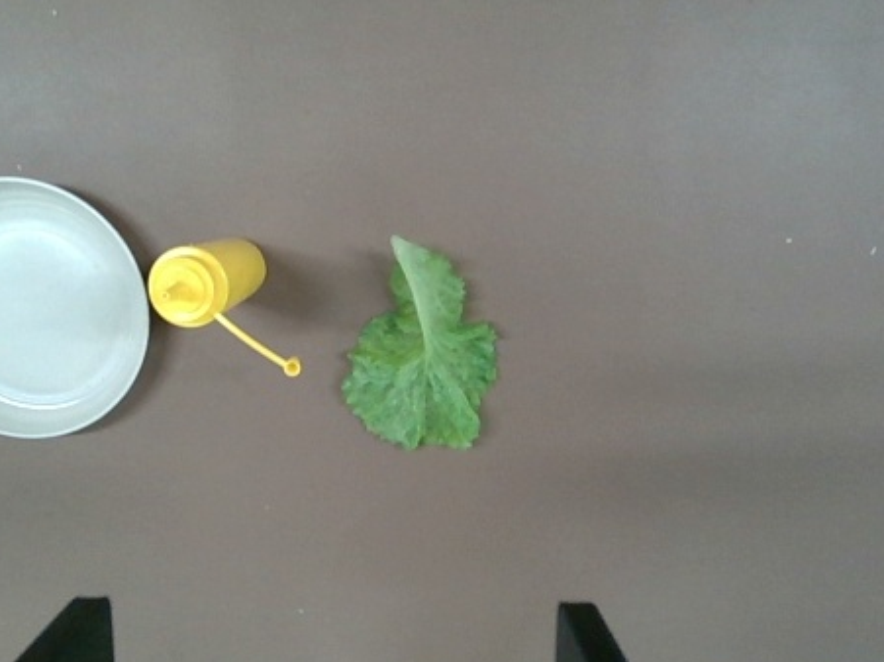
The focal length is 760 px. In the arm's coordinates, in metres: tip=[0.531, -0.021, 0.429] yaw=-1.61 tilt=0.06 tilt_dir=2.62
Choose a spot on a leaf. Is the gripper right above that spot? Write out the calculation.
Leaf: at (422, 371)
Going straight down, the gripper lands at: (387, 327)
Error right in the picture ~ 0.026 m
Error up in the picture ~ -0.031 m
Picture right, in the arm's axes = (cos(yaw), sin(yaw)) = (cos(-1.61), sin(-1.61)) = (-0.039, -0.999)
Picture up, in the arm's axes = (-sin(yaw), cos(yaw)) = (0.999, -0.039)
Move = error right * picture right + error up * picture up = 0.026 * (-0.039, -0.999) + (-0.031) * (0.999, -0.039) = (-0.032, -0.025) m
Goal = tip + move = (0.531, -0.021) + (-0.032, -0.025) = (0.499, -0.046) m
Length of the move = sqrt((-0.032)**2 + (-0.025)**2) = 0.041 m
Lined up (within 0.02 m)? 0.041 >= 0.02, so no
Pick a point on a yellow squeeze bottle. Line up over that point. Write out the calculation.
Yellow squeeze bottle: at (200, 281)
Going straight down, the gripper lands at: (387, 327)
Error right in the picture ~ -0.102 m
Error up in the picture ~ 0.050 m
Picture right, in the arm's axes = (cos(yaw), sin(yaw)) = (cos(-1.61), sin(-1.61)) = (-0.039, -0.999)
Picture up, in the arm's axes = (-sin(yaw), cos(yaw)) = (0.999, -0.039)
Move = error right * picture right + error up * picture up = -0.102 * (-0.039, -0.999) + 0.050 * (0.999, -0.039) = (0.054, 0.100) m
Goal = tip + move = (0.531, -0.021) + (0.054, 0.100) = (0.585, 0.079) m
Length of the move = sqrt(0.054**2 + 0.100**2) = 0.114 m
Already lined up (within 0.02 m)? 0.114 >= 0.02, so no
